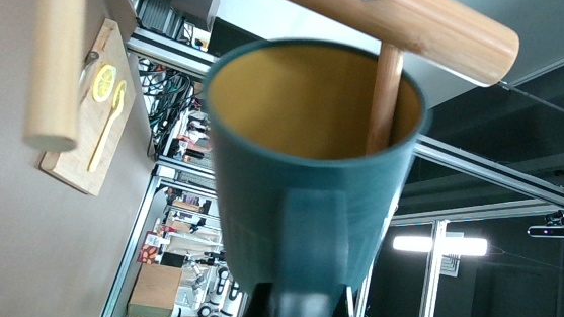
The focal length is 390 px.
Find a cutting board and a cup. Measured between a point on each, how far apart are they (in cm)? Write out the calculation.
Cutting board: at (68, 165), depth ~ 57.8 cm
Cup: at (307, 204), depth ~ 10.4 cm
Gap across the image ~ 37.9 cm
Depth gap = 57.8 - 10.4 = 47.4 cm
Straight-line distance = sqrt(gap across the image**2 + depth gap**2) = sqrt(37.9**2 + 47.4**2) = 60.7 cm
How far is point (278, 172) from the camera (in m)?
0.104
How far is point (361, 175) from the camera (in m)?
0.109
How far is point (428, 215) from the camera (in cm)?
168.7
